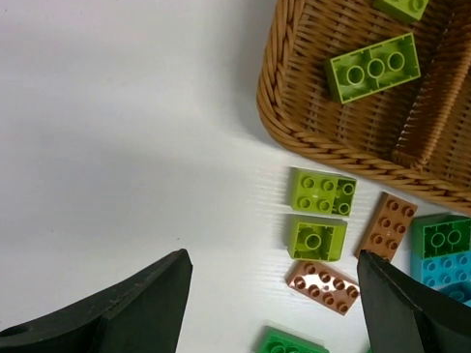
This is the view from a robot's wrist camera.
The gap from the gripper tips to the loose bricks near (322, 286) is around 19 centimetres.
